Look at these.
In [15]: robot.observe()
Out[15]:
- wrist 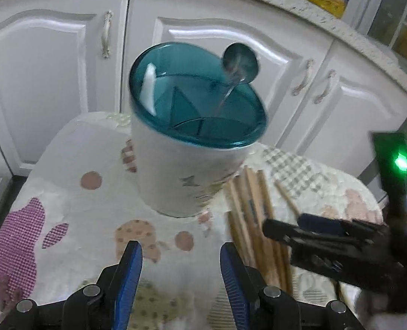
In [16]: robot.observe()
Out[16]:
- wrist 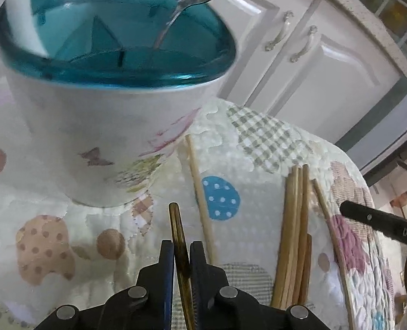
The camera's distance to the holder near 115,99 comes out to 0.068 m.
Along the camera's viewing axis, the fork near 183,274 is 0.115 m out.
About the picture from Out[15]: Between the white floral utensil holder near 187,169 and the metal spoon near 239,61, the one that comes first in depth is the white floral utensil holder.
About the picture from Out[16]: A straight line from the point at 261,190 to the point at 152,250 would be 0.122 m long.
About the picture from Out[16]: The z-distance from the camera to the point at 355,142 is 0.722 m.
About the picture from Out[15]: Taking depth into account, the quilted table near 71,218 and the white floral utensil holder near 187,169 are 0.134 m apart.
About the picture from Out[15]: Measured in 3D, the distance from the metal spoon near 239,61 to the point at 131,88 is 0.104 m.
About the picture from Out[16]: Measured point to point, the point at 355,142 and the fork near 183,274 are 0.852 m apart.
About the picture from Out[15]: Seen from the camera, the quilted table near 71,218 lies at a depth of 0.202 m.
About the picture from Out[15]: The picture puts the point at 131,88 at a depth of 0.160 m.
